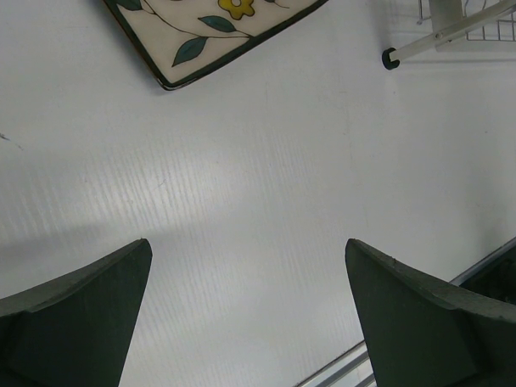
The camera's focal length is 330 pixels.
For this frame, decide whether the end effector is aligned with the square cream floral plate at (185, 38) to within 0.99 inches. (Y/N)
N
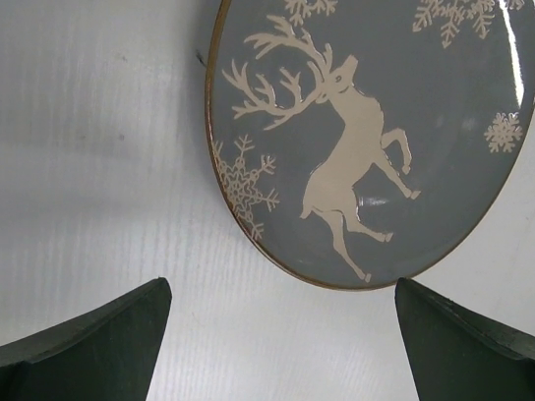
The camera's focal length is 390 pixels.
For this frame, decide whether the end effector is aligned with the deer plate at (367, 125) to within 1 inch. (Y/N)
N
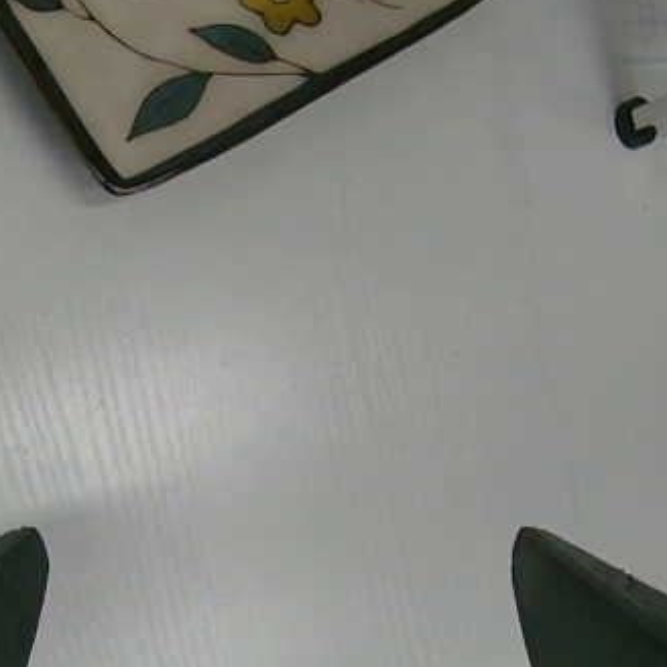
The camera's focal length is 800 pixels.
For this frame, decide whether the end effector is aligned with the square cream floral plate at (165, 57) to within 0.67 inches. (Y/N)
N
